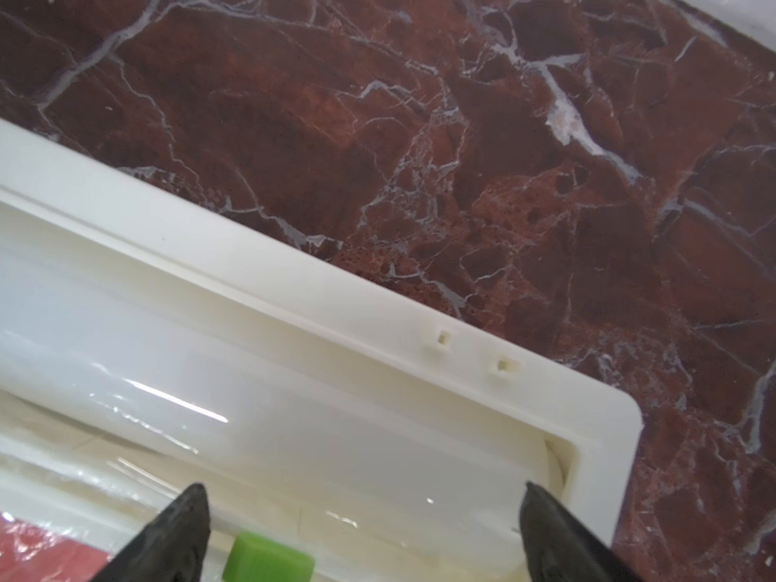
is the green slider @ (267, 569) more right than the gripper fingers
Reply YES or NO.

NO

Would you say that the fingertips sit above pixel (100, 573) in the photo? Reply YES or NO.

YES.

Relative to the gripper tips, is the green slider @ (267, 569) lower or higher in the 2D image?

The green slider @ (267, 569) is lower in the 2D image.

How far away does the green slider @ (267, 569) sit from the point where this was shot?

Depth: 9.4 centimetres.

